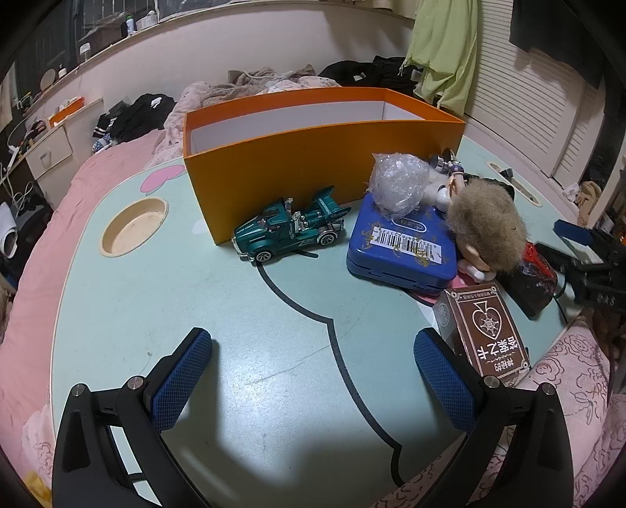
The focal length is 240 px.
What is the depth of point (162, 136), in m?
0.621
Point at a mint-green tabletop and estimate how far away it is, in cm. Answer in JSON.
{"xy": [196, 313], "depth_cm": 12.4}
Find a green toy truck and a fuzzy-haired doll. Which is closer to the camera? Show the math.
Green toy truck: at (288, 231), depth ≈ 14.1 cm
Fuzzy-haired doll: at (485, 231), depth ≈ 10.3 cm
Comparison: 10.3 < 14.1
Closer to the camera: fuzzy-haired doll
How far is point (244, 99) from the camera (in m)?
0.190
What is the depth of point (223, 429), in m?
0.086
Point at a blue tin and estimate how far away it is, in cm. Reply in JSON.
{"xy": [403, 250], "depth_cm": 12.3}
